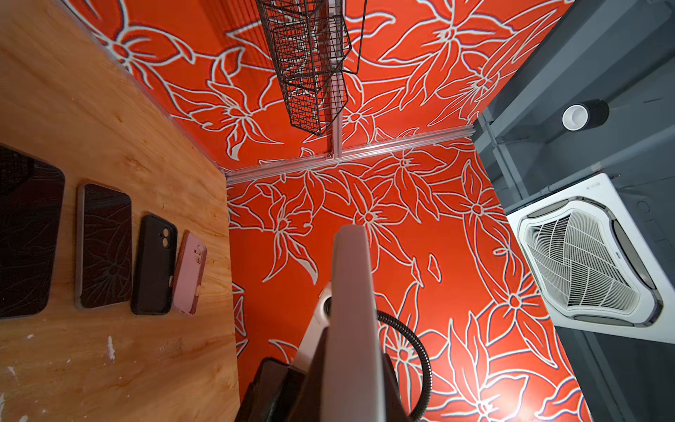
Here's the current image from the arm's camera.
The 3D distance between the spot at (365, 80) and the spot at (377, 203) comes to 38.6 centimetres.
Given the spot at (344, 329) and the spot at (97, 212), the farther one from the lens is the spot at (97, 212).
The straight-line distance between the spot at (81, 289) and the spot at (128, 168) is 18.9 centimetres.
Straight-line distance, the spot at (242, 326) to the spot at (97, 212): 53.8 centimetres.
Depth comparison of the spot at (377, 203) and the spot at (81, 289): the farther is the spot at (377, 203).
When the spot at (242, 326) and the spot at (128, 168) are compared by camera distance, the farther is the spot at (242, 326).
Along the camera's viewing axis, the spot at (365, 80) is 60.4 centimetres out.
